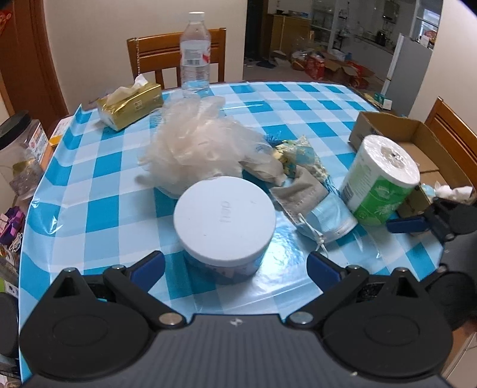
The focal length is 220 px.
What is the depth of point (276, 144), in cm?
35.9
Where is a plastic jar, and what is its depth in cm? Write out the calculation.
Location: (224, 217)
Endpoints: (175, 207), (267, 246)
Size in pixels = sqrt((267 - 175)^2 + (246 - 207)^2) = 100 px
Physical size ≈ 9.6 cm
Distance from the camera = focal length * physical size / size in pixels = 220 * 9.6 / 100 = 21.1 cm
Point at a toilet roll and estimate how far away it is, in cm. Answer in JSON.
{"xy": [381, 175], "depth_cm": 23.4}
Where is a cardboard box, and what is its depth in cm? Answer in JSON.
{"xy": [408, 134], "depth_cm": 44.1}
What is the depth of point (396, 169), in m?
0.23
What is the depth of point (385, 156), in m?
0.25
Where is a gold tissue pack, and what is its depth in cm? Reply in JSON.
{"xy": [118, 112], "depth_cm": 38.9}
